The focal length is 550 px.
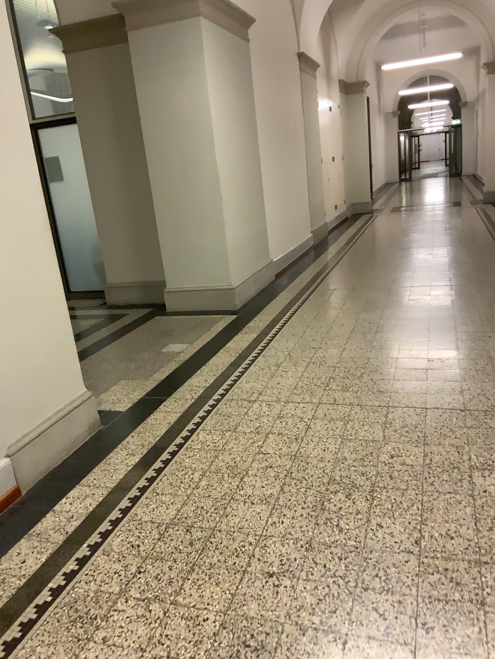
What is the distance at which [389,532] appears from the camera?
6.86 ft

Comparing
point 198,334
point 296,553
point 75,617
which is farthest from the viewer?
point 198,334

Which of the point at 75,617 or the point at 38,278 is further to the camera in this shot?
the point at 38,278

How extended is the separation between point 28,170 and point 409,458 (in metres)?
2.33

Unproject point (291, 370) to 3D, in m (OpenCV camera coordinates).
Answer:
(0.31, 0.34, 3.81)

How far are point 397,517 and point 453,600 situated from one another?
1.42 feet

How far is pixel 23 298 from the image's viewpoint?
274 cm

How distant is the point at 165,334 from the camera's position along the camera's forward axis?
16.3ft

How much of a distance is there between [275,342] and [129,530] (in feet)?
7.79

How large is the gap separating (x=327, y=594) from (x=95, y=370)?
277 centimetres

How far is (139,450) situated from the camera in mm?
2930

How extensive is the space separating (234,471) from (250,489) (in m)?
0.18

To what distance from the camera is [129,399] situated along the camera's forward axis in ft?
11.9

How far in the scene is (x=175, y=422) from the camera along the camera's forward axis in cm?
322

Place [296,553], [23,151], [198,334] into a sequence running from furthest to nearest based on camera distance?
1. [198,334]
2. [23,151]
3. [296,553]

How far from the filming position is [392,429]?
286cm

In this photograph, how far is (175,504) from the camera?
95.2 inches

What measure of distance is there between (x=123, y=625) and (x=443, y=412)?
1.97m

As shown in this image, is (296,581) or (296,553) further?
(296,553)

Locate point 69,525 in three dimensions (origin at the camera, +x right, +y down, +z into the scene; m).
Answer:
(-0.76, 0.87, 2.35)

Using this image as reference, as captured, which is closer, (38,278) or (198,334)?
(38,278)

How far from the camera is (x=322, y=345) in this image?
425 cm

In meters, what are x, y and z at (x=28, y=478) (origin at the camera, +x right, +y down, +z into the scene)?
(-1.07, 0.77, 2.69)
